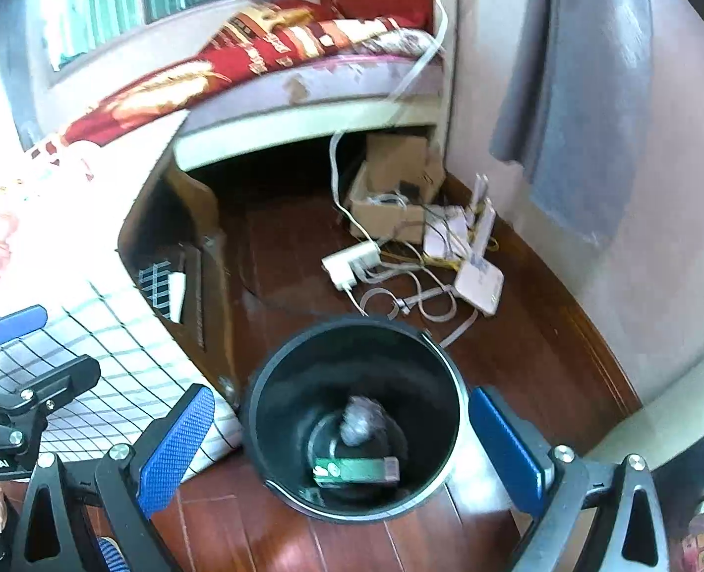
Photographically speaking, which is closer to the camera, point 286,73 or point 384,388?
point 384,388

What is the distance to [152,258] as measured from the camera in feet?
2.31

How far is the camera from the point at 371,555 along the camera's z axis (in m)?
0.35

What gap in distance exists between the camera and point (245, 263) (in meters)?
0.80

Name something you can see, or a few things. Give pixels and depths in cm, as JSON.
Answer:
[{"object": "crumpled grey wad", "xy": [360, 420], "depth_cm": 46.8}, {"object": "white power strip", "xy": [351, 259], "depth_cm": 70.8}, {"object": "cardboard box", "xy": [386, 210], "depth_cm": 76.5}, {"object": "green box", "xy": [354, 470], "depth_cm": 40.1}, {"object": "black round trash bin", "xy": [441, 373], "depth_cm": 33.0}]

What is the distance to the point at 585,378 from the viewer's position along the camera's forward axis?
51.9cm

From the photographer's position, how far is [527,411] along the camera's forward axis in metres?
0.50

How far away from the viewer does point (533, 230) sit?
673 mm

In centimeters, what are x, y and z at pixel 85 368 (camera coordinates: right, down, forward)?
(-13.2, 3.9, 10.3)

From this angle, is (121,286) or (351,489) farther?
(351,489)

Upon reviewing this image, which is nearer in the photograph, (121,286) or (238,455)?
(121,286)

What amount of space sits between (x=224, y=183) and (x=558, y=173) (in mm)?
1160

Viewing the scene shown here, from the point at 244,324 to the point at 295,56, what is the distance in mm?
656

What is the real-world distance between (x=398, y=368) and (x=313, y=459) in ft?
0.74

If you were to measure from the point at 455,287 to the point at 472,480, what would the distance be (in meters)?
0.40

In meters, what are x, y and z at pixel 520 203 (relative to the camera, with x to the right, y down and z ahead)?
(0.441, -0.220, 0.689)

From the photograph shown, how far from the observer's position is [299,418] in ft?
1.44

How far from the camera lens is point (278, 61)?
1.824ft
